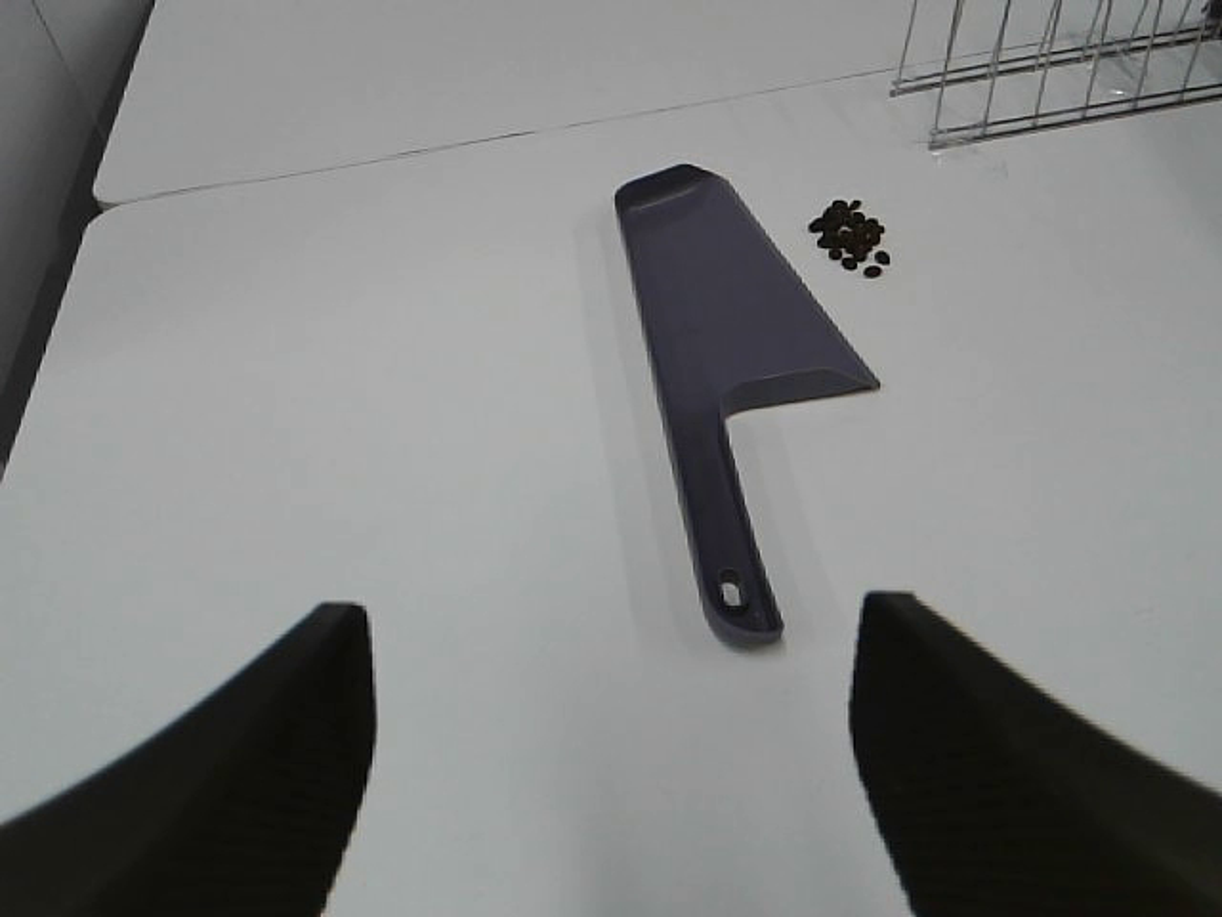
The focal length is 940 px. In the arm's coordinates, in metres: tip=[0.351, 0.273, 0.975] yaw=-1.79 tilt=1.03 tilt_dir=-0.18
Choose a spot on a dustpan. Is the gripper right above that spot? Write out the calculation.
Dustpan: pixel (736, 354)
Going straight down, the gripper lands: below the image
Offset right in the image ≈ 0.059 m
Offset up in the image ≈ 0.293 m
Image right, in the arm's axes = (cos(yaw), sin(yaw)) = (cos(-1.79), sin(-1.79)) = (-0.217, -0.976)
Image up, in the arm's axes = (-sin(yaw), cos(yaw)) = (0.976, -0.217)
Move = offset right · image right + offset up · image up = 0.059 · (-0.217, -0.976) + 0.293 · (0.976, -0.217) = (0.273, -0.121) m
New position = tip + move = (0.351, 0.273) + (0.273, -0.121) = (0.624, 0.152) m
Length of the move = √(0.273² + (-0.121)²) = 0.299 m
Lined up (within 0.02 m)? 0.299 ≥ 0.02, so no
